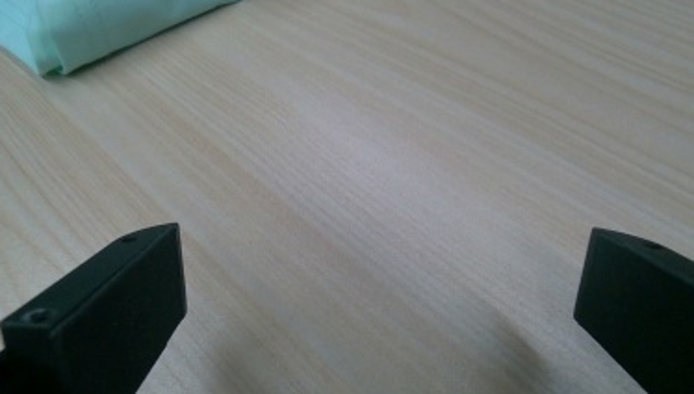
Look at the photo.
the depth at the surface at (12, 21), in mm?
172 millimeters

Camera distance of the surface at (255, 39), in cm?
16.8 centimeters

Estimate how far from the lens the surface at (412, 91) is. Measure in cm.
15.3 centimeters

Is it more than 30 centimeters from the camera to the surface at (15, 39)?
nope

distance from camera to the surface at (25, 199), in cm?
12.8 centimeters

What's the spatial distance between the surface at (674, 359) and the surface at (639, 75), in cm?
13.3 centimeters

